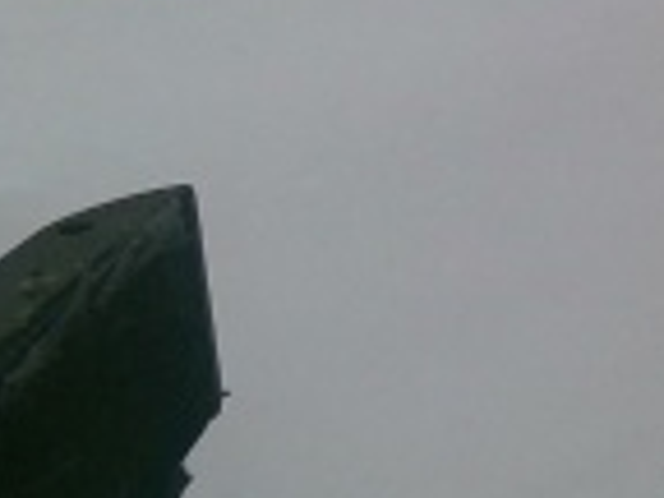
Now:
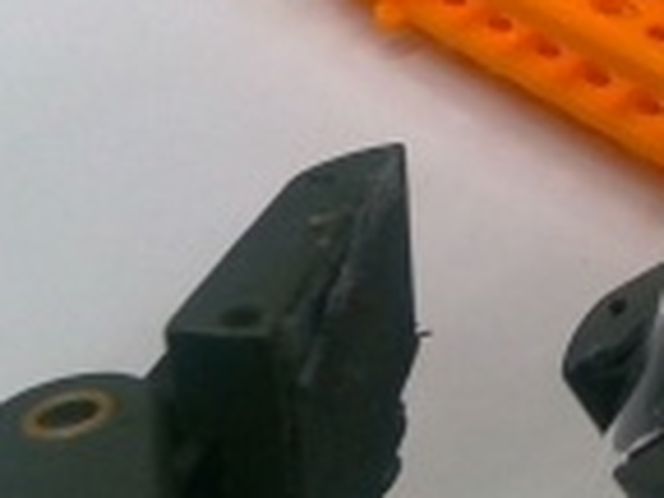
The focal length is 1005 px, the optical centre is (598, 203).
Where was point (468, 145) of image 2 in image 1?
out of view
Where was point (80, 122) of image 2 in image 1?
[609, 108]
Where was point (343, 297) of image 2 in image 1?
on the gripper
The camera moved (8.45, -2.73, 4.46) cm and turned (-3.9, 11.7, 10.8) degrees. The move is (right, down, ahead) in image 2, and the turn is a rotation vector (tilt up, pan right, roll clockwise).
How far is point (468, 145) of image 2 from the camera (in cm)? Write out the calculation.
Match in image 1: out of view, so can't triangulate
Depth ≈ 34.7 cm
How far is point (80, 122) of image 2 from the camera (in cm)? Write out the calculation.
Match in image 1: (609, 108)
Lens distortion: small
Without the rotation = (609, 108) rotated by (3.9, -11.7, -10.8) degrees = (376, 55)
Disparity in x = 376 - 80 = 296 px
Pixels from centre = 376 - 598 = -222 px
Depth = (focal length · move right - pixels from centre · move ahead) / disparity = (1005 · 8.45 - (-222) · 4.46) / 296 = (8492.25 - (-990.12)) / 296 = 9482.37 / 296 = 32.0 cm
